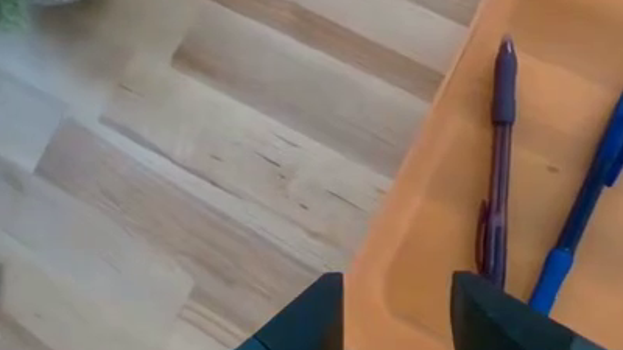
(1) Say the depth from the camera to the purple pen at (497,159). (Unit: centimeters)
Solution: It's about 24.5 cm away.
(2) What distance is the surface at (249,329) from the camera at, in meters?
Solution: I'd estimate 0.264 m.
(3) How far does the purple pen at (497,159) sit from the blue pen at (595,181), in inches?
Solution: Just about 1.8 in.
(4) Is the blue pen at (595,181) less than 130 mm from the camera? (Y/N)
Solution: N
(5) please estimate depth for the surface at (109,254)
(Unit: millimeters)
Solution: It's 287 mm away.
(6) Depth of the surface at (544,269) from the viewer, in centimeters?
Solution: About 23.2 cm.
